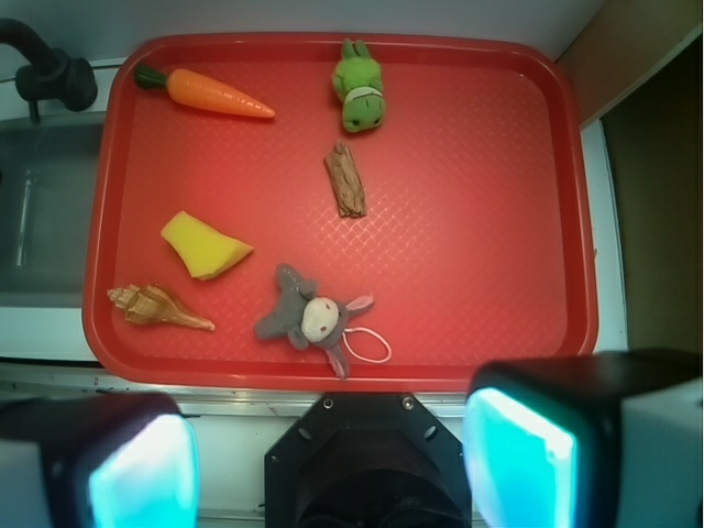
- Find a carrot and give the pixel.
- column 215, row 94
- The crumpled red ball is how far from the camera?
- Not in view
